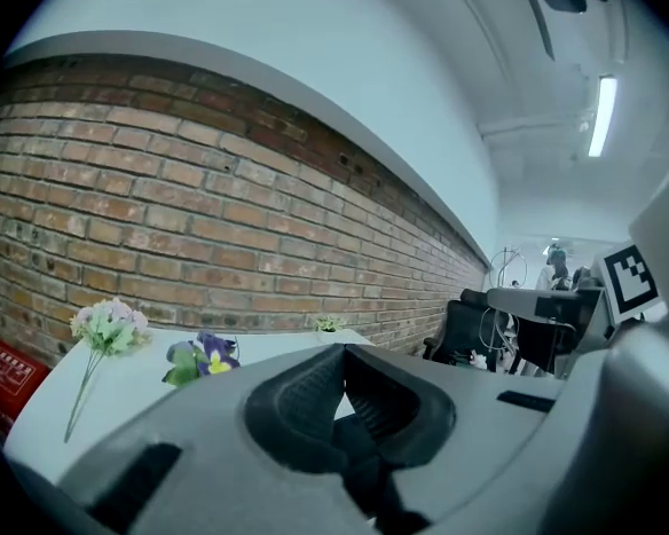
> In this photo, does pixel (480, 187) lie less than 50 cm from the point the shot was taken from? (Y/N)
N
